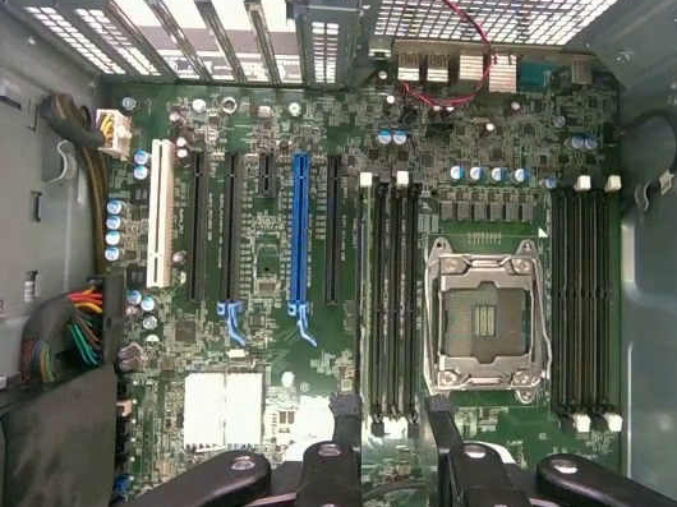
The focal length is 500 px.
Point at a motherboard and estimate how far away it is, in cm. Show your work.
Pixel: (391, 249)
Edge pixels: (128, 289), (617, 279)
Span in the image = √((617 − 128)² + (289 − 279)²) = 489 px
Physical span ≈ 30.7 cm
Distance = focal length × physical span ÷ span in the image = 500 × 30.7 ÷ 489 = 31.4 cm
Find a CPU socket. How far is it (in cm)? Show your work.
Pixel: (486, 326)
Edge pixels: (486, 389), (489, 255)
Span in the image = √((489 − 486)² + (389 − 255)²) = 134 px
Physical span ≈ 8.3 cm
Distance = focal length × physical span ÷ span in the image = 500 × 8.3 ÷ 134 = 31.0 cm
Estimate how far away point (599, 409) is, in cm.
31.0
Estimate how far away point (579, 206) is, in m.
0.323
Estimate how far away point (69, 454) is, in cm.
22.4
